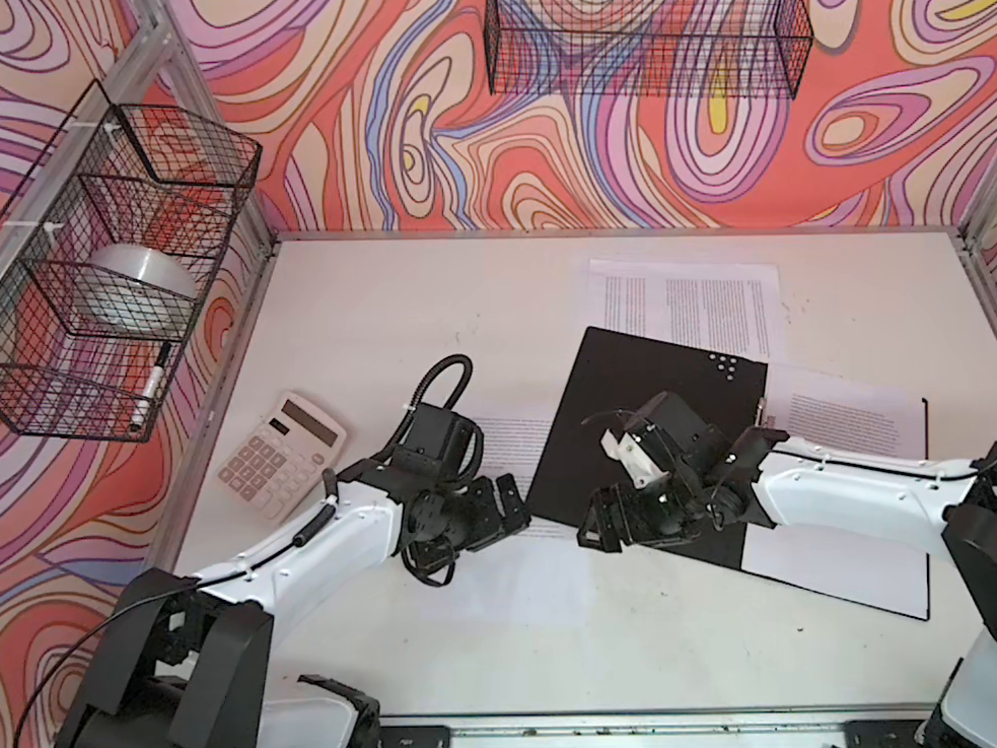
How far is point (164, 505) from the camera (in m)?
0.983
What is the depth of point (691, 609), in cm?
86.1
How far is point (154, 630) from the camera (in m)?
0.436
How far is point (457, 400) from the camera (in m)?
0.827
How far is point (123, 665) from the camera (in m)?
0.432
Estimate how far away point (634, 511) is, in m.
0.785
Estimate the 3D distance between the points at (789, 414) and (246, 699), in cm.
75.2
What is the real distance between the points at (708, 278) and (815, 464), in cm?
59.7
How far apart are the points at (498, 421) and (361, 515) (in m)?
0.428
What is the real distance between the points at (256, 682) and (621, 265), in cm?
85.7
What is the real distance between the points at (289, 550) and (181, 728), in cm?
11.9
